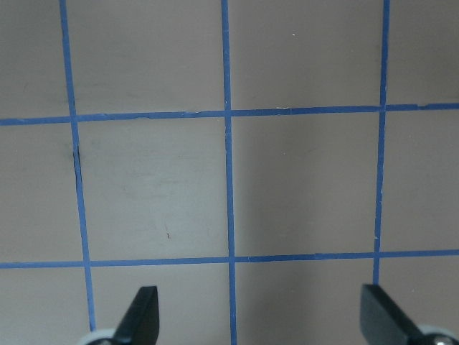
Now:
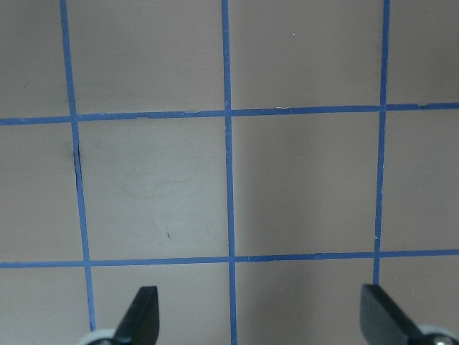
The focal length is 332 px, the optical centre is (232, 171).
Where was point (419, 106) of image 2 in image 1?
[418, 106]
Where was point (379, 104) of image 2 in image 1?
[378, 104]
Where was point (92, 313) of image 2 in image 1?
[92, 314]
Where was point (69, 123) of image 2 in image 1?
[68, 124]
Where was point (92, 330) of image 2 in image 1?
[91, 330]
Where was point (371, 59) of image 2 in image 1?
[371, 59]
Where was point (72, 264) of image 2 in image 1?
[71, 265]
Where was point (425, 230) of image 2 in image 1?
[425, 230]
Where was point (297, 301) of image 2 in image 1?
[297, 301]
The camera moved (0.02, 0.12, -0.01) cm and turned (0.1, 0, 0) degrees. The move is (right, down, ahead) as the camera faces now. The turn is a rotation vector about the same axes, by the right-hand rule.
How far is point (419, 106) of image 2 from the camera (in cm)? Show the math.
In image 1: (418, 106)
Lens distortion: small
Corrected for the turn = (418, 106) rotated by (-0.1, 0, 0) degrees = (418, 107)
Disparity in x = 418 - 419 = -1 px, too small to triangulate
Estimated depth: about 51.2 cm
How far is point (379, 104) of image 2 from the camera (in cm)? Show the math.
In image 1: (378, 104)
Lens distortion: small
Corrected for the turn = (378, 104) rotated by (-0.1, 0, 0) degrees = (378, 105)
Disparity in x = 378 - 379 = -1 px, too small to triangulate
Estimated depth: about 51.2 cm
